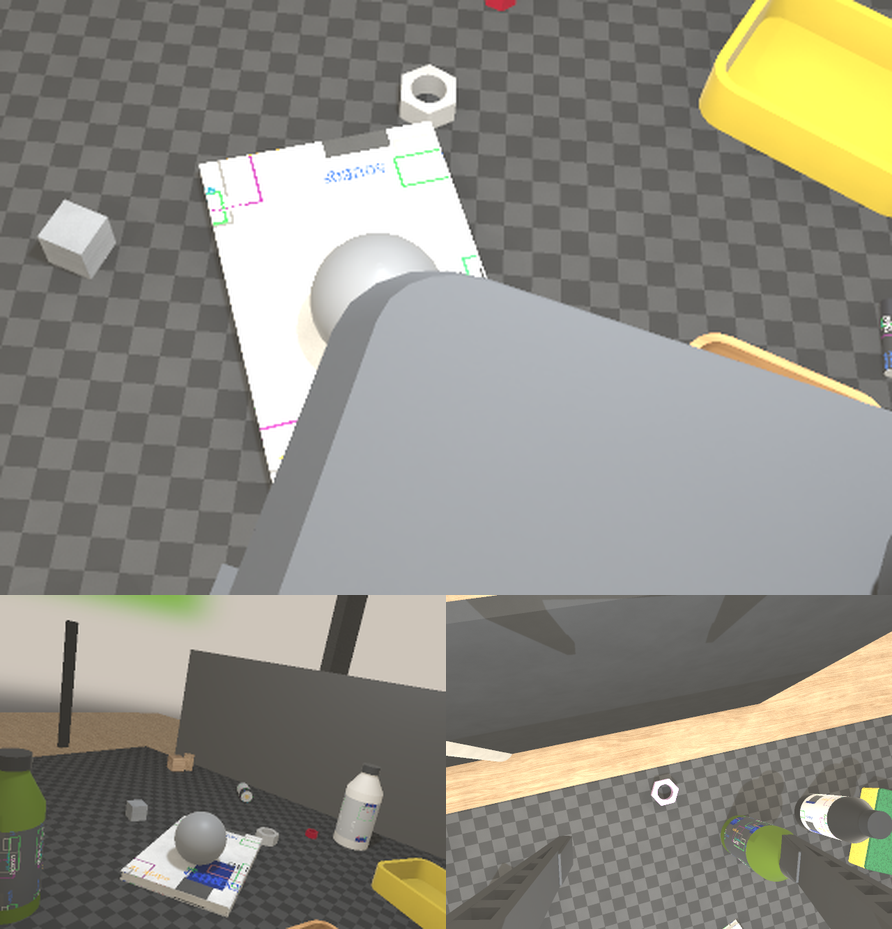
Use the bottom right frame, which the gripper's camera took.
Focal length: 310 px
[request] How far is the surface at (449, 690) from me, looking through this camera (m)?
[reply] Approximately 0.431 m.
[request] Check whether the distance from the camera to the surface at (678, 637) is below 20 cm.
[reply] Nope.
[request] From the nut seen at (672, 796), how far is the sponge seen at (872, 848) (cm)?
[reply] Approximately 28.1 cm.
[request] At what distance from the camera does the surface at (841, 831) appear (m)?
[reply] Approximately 0.360 m.
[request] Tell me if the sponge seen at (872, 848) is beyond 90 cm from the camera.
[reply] Nope.
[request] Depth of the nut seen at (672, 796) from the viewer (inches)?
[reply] Approximately 16.1 in.
